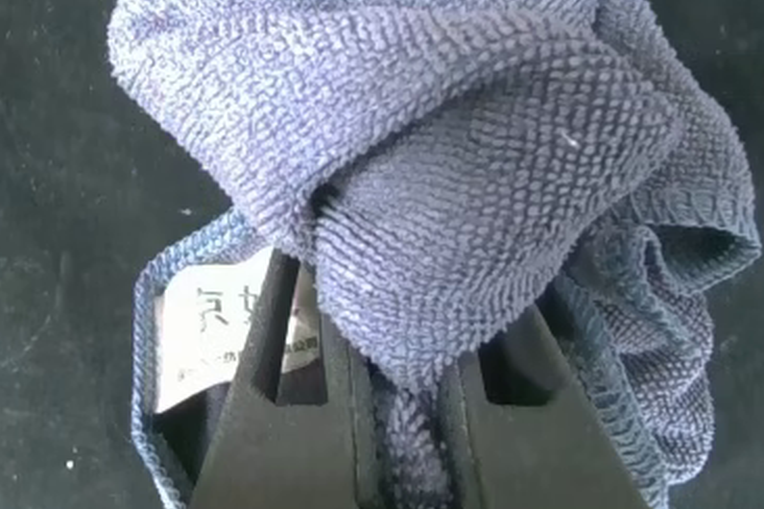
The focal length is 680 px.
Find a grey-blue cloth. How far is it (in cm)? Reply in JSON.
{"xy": [389, 46], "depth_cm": 8.0}
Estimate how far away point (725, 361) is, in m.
0.15
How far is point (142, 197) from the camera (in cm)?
12.4
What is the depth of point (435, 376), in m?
0.09
